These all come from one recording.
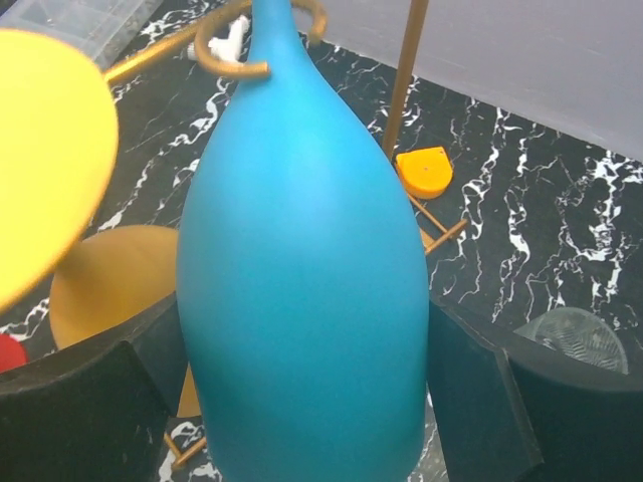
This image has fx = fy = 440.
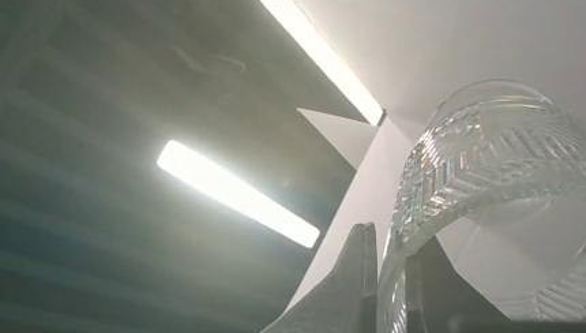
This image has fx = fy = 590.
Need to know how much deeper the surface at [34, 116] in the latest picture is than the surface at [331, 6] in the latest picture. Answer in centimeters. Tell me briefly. It's 118.5cm farther away.
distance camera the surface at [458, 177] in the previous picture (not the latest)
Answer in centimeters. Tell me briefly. Its depth is about 50.4cm.
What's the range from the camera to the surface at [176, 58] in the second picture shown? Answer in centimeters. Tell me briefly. 236.0cm.
